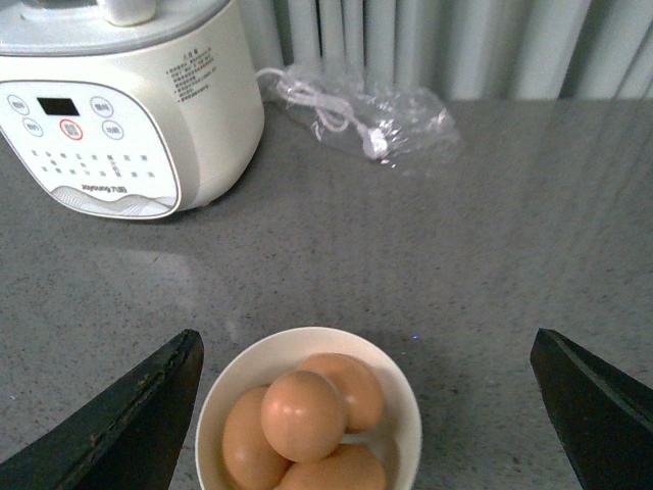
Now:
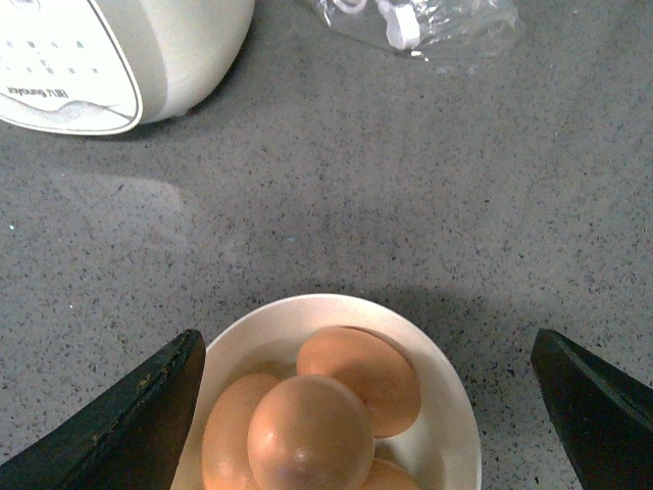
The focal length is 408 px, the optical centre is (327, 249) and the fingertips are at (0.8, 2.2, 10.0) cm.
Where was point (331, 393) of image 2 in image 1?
[319, 378]
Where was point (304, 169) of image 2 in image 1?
[300, 246]
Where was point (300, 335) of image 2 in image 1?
[295, 360]
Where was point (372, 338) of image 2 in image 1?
[349, 359]
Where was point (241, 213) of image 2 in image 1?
[250, 278]
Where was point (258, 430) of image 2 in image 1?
[269, 402]
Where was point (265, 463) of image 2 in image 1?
[273, 424]
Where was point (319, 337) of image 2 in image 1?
[309, 359]
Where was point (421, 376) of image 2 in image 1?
[383, 385]
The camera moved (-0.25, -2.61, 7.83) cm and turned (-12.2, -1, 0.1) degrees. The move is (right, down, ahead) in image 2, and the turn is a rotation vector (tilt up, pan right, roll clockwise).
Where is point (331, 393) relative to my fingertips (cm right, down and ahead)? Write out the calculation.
Same point in image 1: (319, 378)
Lens distortion: small
Without the rotation = (319, 378) rotated by (12.2, 1, -0.1) degrees = (326, 287)
Disparity in y = 287 - 393 = -106 px
Pixels from centre = 287 - 249 = 38 px
Depth = (focal length * move down - pixels from centre * move ahead) / disparity = (408 * (-2.61) - 38 * 7.83) / (-106) = (-1064.88 - 297.54) / (-106) = -1362.42 / (-106) = 12.9 cm
Right of the camera = (x - centre x) * depth / focal length = (331 - 327) * 12.9 / 408 = 0.1 cm
Down from the camera = (y - centre y) * depth / focal length = (393 - 249) * 12.9 / 408 = 4.6 cm
Offset = (right, down, depth) - fingertips = (0.1, 4.6, 12.9) - (0.8, 2.2, 10.0) = (-0.7, 2.4, 2.9) cm
Is that point where the fingertips would close? no
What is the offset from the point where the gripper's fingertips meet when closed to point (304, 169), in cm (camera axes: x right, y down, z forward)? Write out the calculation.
Same point in image 1: (300, 246)
Lens distortion: small, but there's too little parallax to triangulate reliably
Estimated depth: about 28.2 cm
Right of the camera = (x - centre x) * depth / focal length = (304 - 327) * 28.2 / 408 = -1.6 cm
Down from the camera = (y - centre y) * depth / focal length = (169 - 249) * 28.2 / 408 = -5.5 cm
Offset = (right, down, depth) - fingertips = (-1.6, -5.5, 28.2) - (0.8, 2.2, 10.0) = (-2.4, -7.7, 18.2) cm
Is that point where the fingertips would close? no
